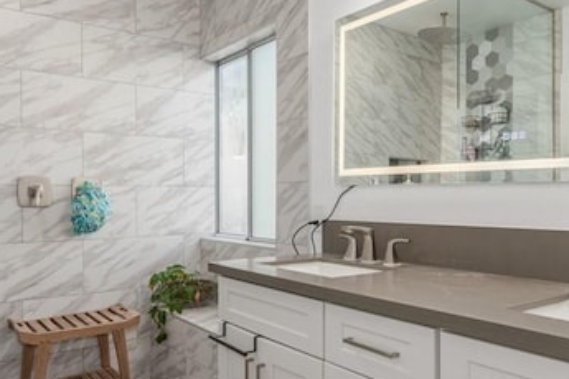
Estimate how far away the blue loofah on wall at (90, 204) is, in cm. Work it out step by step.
Edges: (90, 180), (90, 234)
True size ≈ 29.3 cm
Apparent size = 234 − 180 = 54 px
Focal length ≈ 500 px
Distance from the camera = focal length × true size / apparent size = 500 × 29.3 / 54 = 271.3 cm
